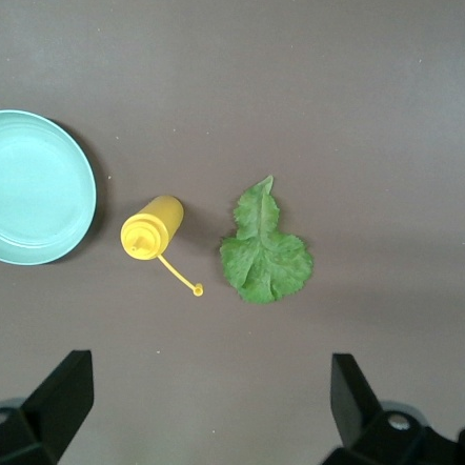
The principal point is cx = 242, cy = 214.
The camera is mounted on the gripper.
(1) Could you estimate how far the yellow squeeze bottle is from the gripper's fingertips in each direction? Please give signed x, y, z in centimetres, where the axes are x right, y down, z forward.
Solution: -8.0, -4.2, 22.7
(2) What is the position of the leaf in centimetres, measured from the camera along the axes x right, y down, z forward?
Solution: 3.2, 6.4, 54.1
